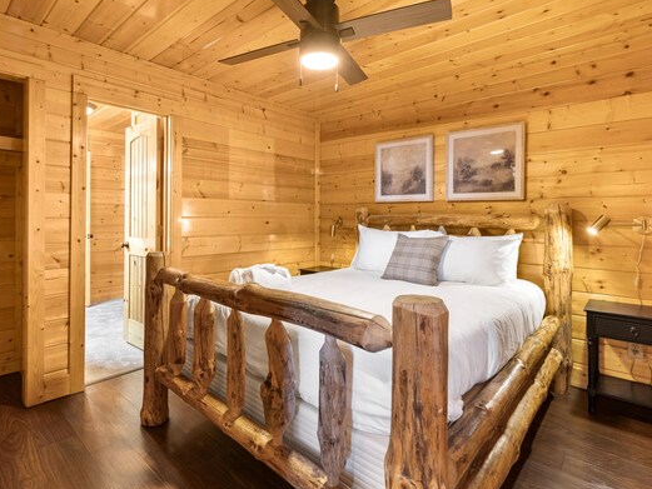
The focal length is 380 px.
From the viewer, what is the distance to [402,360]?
3.45ft

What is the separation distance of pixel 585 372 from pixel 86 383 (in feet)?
12.2

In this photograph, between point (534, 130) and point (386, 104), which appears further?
point (386, 104)

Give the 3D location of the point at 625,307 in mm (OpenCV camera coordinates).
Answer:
(1995, 417, 2619)

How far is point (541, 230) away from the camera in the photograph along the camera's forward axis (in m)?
3.08

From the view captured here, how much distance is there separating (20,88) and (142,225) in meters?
1.37

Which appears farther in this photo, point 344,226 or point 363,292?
point 344,226

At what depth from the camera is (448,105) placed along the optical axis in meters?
3.46

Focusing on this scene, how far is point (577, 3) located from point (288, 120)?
8.92 ft

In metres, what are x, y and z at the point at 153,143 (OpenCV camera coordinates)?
(-1.51, -0.89, 3.23)

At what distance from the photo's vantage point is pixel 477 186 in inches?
131

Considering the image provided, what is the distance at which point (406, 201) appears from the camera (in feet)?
12.5

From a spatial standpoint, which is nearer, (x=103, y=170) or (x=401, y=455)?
(x=401, y=455)

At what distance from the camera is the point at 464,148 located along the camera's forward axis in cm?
338

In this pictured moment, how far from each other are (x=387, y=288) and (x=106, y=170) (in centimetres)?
473

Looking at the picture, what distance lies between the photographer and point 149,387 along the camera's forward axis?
2.22 meters

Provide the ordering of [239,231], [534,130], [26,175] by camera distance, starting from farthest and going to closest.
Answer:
[239,231] > [534,130] > [26,175]

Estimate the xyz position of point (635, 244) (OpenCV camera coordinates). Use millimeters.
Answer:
(2140, -2, 2714)

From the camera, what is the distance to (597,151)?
2.82m

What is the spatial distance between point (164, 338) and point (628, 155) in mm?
3329

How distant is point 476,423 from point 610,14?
234cm

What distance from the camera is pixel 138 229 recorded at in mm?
3492

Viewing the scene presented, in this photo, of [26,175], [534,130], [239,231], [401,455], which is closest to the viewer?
[401,455]
